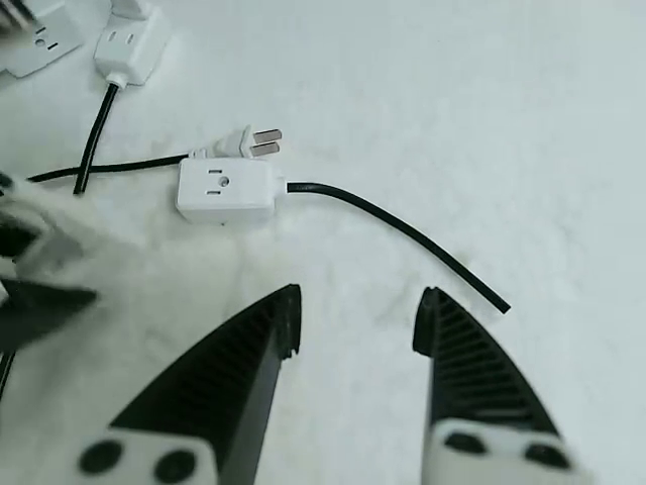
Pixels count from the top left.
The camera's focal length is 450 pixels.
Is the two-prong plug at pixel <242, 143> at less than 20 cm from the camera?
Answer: No.
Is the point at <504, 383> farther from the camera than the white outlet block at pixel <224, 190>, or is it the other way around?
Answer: The white outlet block at pixel <224, 190>.
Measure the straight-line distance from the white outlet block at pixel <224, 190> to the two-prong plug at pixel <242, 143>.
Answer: 3.8 cm.
